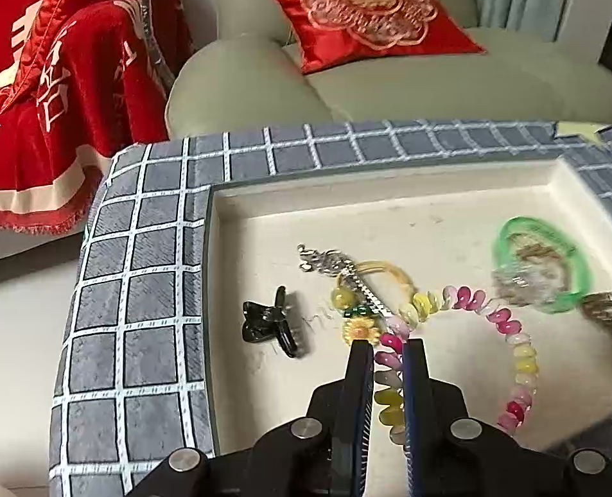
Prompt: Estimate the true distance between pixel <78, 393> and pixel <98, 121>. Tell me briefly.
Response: Looks like 0.620 metres.

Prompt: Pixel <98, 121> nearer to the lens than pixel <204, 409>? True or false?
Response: false

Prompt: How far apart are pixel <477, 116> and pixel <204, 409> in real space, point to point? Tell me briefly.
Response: It comes to 0.595 metres.

